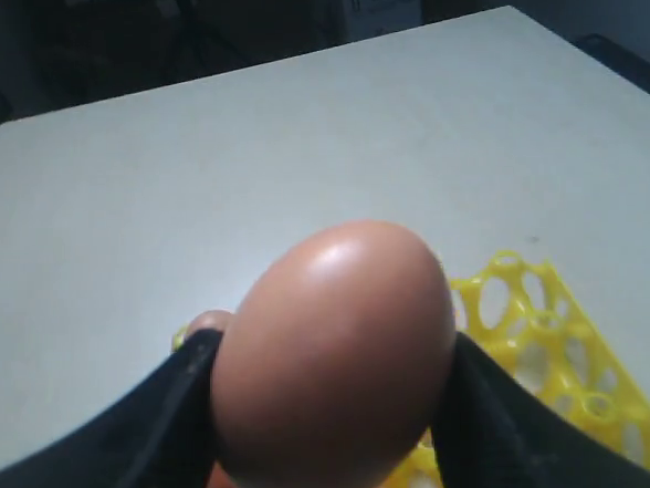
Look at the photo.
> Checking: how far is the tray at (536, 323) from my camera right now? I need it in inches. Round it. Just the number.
12
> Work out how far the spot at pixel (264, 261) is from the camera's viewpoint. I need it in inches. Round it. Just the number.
16
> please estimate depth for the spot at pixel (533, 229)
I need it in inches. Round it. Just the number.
16
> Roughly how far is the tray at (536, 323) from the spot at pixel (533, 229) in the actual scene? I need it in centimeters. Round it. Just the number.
13
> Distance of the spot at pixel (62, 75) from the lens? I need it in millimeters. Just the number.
1440
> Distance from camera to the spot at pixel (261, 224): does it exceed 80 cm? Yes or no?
No.
